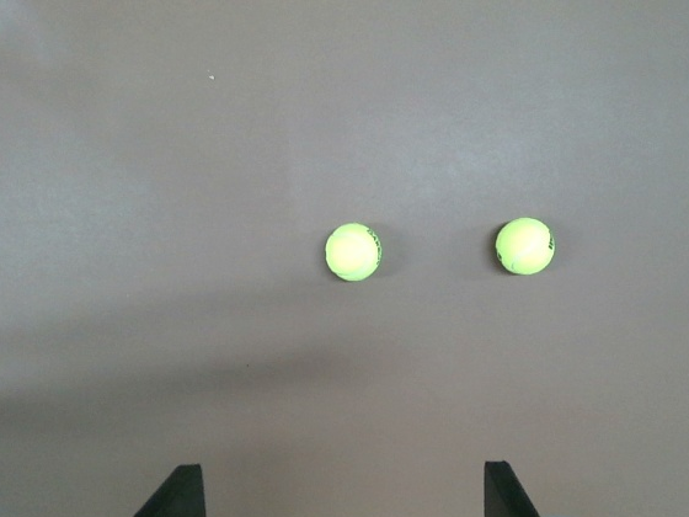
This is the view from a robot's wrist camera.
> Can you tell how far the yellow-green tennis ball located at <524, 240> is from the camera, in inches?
21.5 inches
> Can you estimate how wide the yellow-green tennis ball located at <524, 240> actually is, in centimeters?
6.6 centimeters
